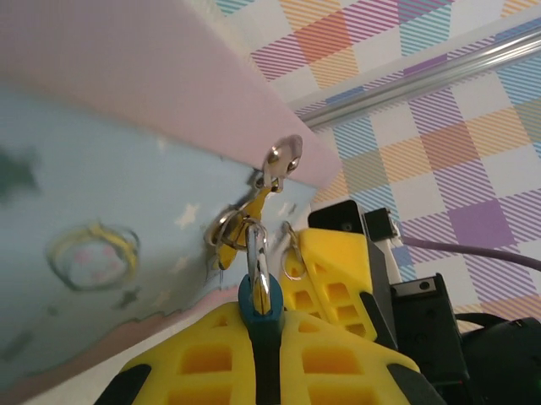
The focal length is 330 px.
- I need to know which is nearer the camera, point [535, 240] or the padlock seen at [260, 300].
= padlock seen at [260, 300]
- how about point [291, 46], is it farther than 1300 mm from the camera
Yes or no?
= no
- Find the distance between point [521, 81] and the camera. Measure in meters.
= 0.655
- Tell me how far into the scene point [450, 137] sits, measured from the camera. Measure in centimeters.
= 68.1
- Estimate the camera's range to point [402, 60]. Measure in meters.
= 0.682
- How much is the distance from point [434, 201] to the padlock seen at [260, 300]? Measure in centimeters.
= 67.6
